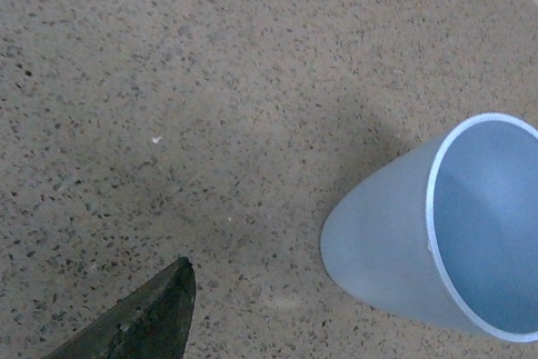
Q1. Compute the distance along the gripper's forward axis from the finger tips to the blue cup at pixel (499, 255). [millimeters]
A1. 74 mm

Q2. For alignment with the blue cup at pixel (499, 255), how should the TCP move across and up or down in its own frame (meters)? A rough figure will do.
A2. 0.06 m right, then 0.05 m down

